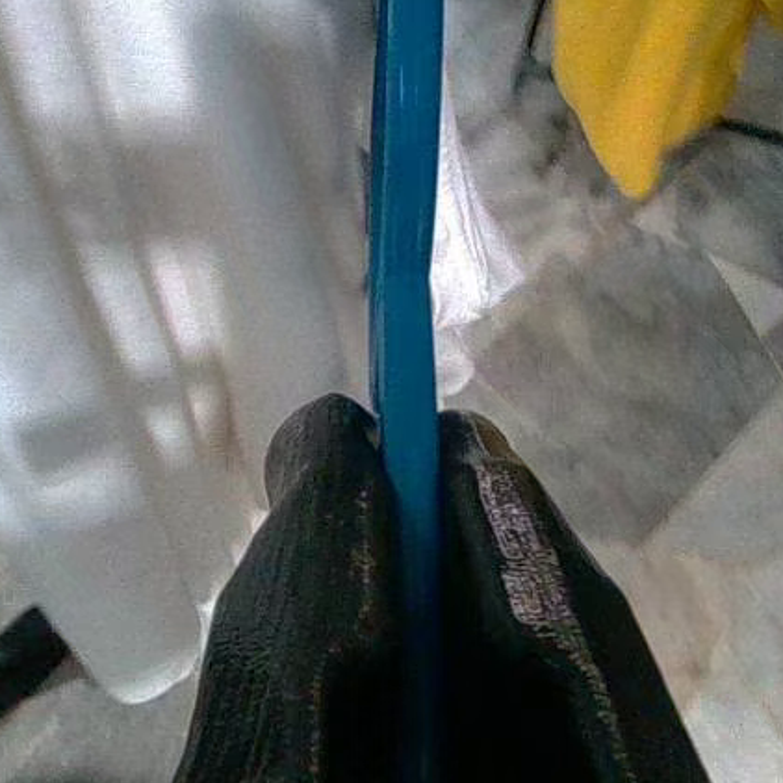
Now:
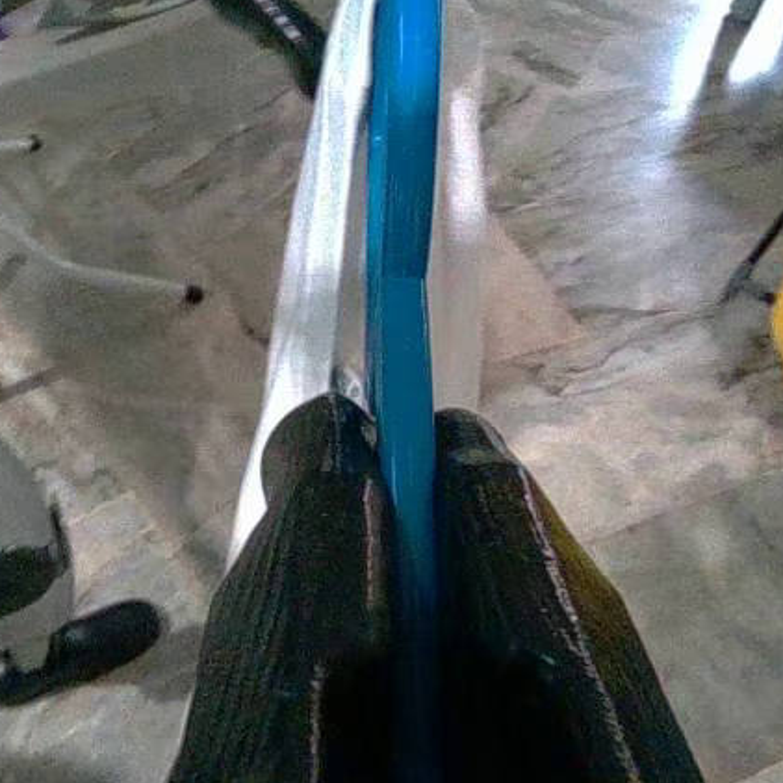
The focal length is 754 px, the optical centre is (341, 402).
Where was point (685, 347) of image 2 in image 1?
[495, 150]
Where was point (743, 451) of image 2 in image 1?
[575, 231]
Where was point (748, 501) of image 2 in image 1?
[593, 278]
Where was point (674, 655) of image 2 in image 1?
[571, 444]
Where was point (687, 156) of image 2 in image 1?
out of view
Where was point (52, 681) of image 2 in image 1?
out of view
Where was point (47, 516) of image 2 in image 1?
out of view
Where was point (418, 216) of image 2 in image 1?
on the gripper
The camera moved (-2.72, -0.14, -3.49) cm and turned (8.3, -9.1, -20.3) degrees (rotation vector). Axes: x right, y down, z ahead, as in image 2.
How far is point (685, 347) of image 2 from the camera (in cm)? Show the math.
In image 1: (495, 150)
Lens distortion: small
Without the rotation = (495, 150) rotated by (-8.3, 9.1, 20.3) degrees = (678, 345)
Shift in x = 678 - 685 = -7 px, too small to triangulate
Depth by eye: about 105.7 cm
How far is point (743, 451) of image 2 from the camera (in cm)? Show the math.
In image 1: (575, 231)
Lens distortion: small
Without the rotation = (575, 231) rotated by (-8.3, 9.1, 20.3) degrees = (737, 451)
Shift in x = 737 - 743 = -6 px, too small to triangulate
Depth by eye: about 96.1 cm
